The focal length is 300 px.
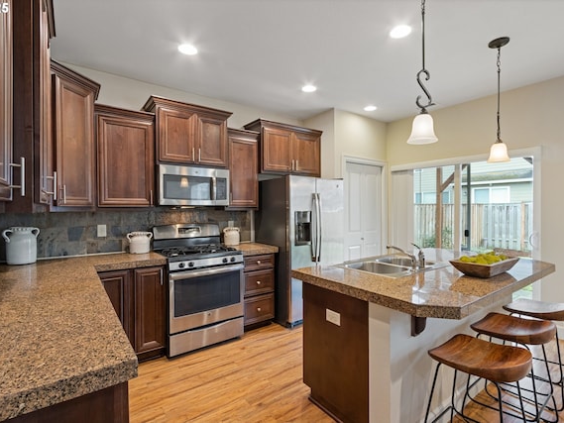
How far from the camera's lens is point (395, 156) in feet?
15.5

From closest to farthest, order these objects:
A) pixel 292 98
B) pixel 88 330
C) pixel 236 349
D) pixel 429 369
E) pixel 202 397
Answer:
1. pixel 88 330
2. pixel 429 369
3. pixel 202 397
4. pixel 236 349
5. pixel 292 98

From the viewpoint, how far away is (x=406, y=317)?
5.45 ft

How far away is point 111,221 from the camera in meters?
3.08

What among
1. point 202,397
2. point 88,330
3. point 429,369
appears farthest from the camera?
point 202,397

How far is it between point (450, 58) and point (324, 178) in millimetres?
1857

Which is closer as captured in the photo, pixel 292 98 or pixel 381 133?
pixel 292 98

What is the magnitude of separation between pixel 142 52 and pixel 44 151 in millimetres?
1746

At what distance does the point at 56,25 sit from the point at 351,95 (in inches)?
115

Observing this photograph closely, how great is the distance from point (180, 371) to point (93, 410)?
76.2 inches

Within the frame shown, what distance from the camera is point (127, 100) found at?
3.17 meters

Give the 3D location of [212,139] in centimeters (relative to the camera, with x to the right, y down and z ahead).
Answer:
(-77, -80, 332)

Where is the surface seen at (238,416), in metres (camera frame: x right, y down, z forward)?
(-0.29, 1.37, 2.00)

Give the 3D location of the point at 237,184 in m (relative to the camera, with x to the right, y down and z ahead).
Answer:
(-0.54, -0.32, 3.62)

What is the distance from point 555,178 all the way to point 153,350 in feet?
14.5

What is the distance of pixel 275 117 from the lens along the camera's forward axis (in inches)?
173

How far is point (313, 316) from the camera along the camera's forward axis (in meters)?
2.07

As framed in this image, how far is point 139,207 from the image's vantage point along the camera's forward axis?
294 cm

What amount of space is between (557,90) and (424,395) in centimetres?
344

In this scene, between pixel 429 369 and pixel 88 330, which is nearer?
pixel 88 330

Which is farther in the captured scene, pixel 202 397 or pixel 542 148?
pixel 542 148

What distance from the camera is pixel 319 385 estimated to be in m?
2.04

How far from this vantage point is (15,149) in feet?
3.78
